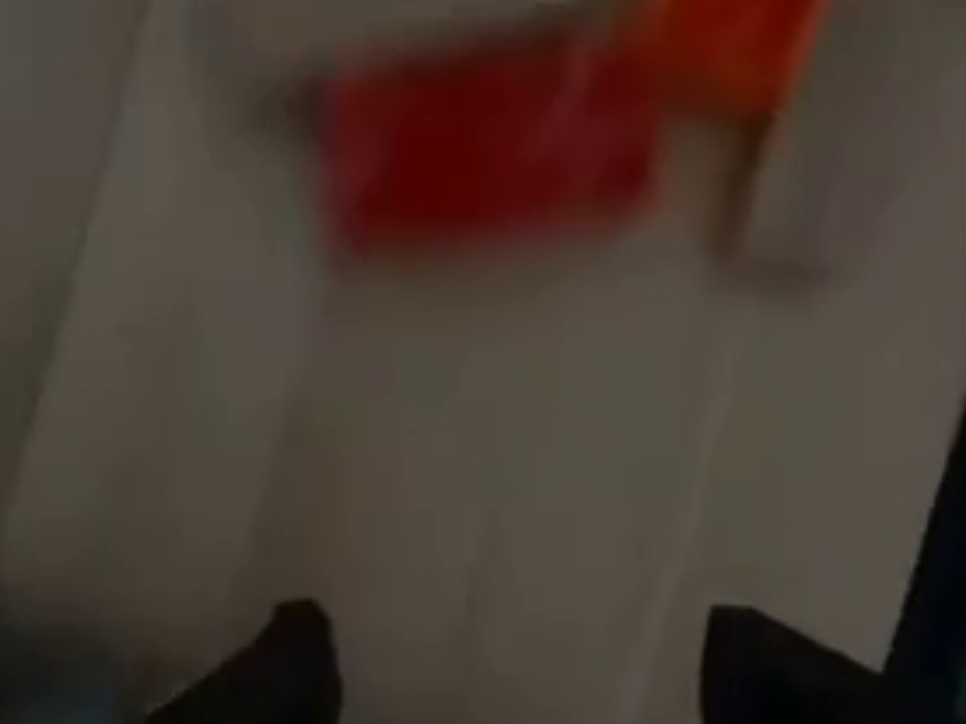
### To stop the red block at (488, 145) from being pushed sideways into the orange brick at (722, 15), which side of the red block at (488, 145) should a stopper go on, right or left, as the camera sees it? Answer in JSON.
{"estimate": "right"}

### A speaker who always confuses left and right asks for 'the left one' of the red block at (488, 145) and the orange brick at (722, 15) in this picture. Which do they actually want, the orange brick at (722, 15) or the red block at (488, 145)? Answer in JSON.
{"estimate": "the orange brick"}

